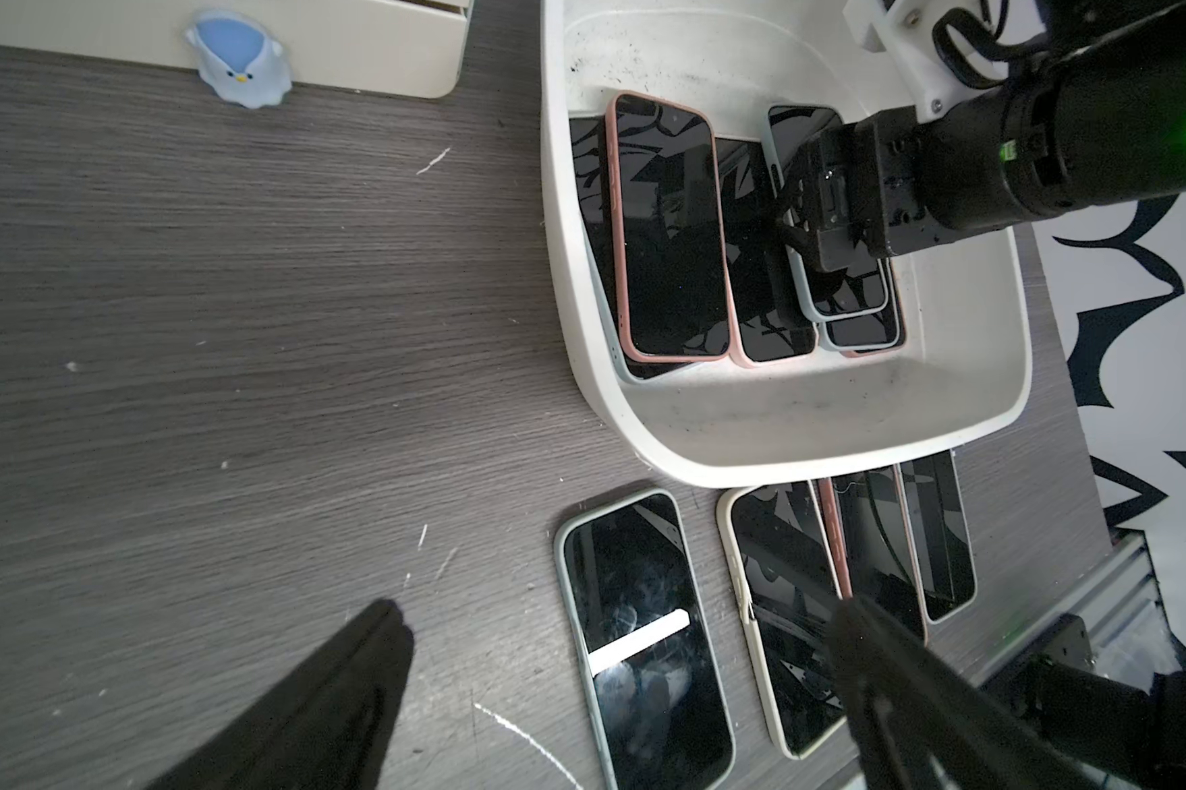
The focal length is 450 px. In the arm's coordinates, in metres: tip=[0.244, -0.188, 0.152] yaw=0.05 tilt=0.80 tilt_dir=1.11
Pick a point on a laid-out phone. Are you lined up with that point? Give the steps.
Laid-out phone: at (650, 676)
Where the gripper would land, going straight down: (480, 544)
Offset right in the image ≈ 0.091 m
Offset up in the image ≈ -0.068 m
Image right, in the arm's axes = (cos(yaw), sin(yaw)) = (cos(0.05), sin(0.05)) = (0.999, 0.050)
Image up, in the arm's axes = (-sin(yaw), cos(yaw)) = (-0.050, 0.999)
Move = offset right × image right + offset up × image up = 0.091 × (0.999, 0.050) + (-0.068) × (-0.050, 0.999) = (0.094, -0.063) m
New position = tip + move = (0.244, -0.188) + (0.094, -0.063) = (0.338, -0.251) m
Distance to move = √(0.094² + (-0.063)²) = 0.113 m
Lined up (within 0.02 m)? 0.113 ≥ 0.02, so no
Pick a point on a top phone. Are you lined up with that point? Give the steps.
Top phone: at (668, 235)
Where the gripper would land, going straight down: (480, 544)
Offset right in the image ≈ 0.094 m
Offset up in the image ≈ 0.157 m
Image right, in the arm's axes = (cos(yaw), sin(yaw)) = (cos(0.05), sin(0.05)) = (0.999, 0.050)
Image up, in the arm's axes = (-sin(yaw), cos(yaw)) = (-0.050, 0.999)
Move = offset right × image right + offset up × image up = 0.094 × (0.999, 0.050) + 0.157 × (-0.050, 0.999) = (0.086, 0.162) m
New position = tip + move = (0.244, -0.188) + (0.086, 0.162) = (0.330, -0.026) m
Distance to move = √(0.086² + 0.162²) = 0.183 m
Lined up (within 0.02 m)? 0.183 ≥ 0.02, so no
